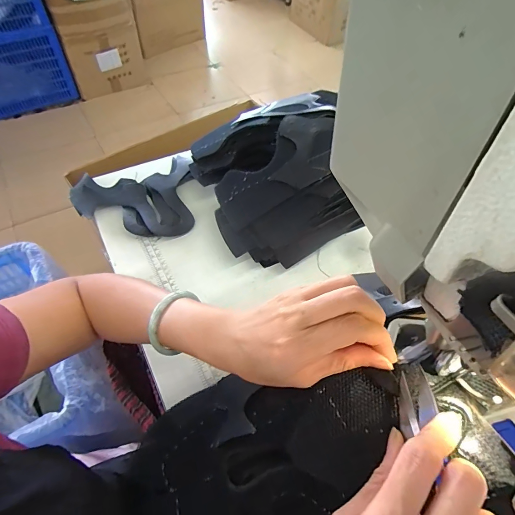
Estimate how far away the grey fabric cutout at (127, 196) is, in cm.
57.3
